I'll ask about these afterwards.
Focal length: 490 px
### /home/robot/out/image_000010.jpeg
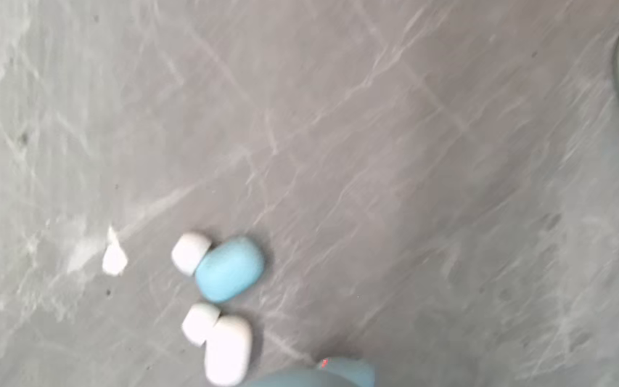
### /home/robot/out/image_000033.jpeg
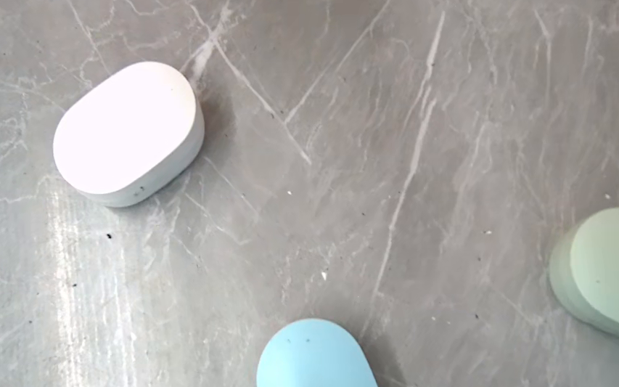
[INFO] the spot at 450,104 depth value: 22cm
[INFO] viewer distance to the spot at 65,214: 21cm
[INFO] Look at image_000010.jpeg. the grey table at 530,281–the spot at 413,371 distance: 6cm
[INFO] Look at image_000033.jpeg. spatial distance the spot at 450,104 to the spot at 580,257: 8cm
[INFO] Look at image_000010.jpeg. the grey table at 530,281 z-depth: 19cm
